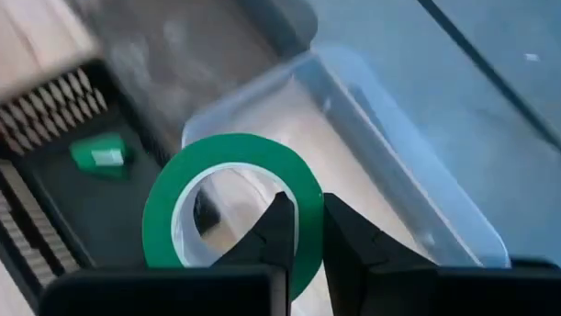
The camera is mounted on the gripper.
How long would a straight line from the basket at (50,190) to the point at (419,99) be? Use a full sentence.
The straight-line distance between the basket at (50,190) and the point at (419,99) is 13.8 inches.
distance from camera to the bin at (373,138)? Use a full sentence.
The bin at (373,138) lies at roughly 10.3 inches from the camera.
I'm wondering how far the point at (408,91) is from the point at (61,239). Use a full sentence.
A straight line from the point at (61,239) to the point at (408,91) would be 13.3 inches long.
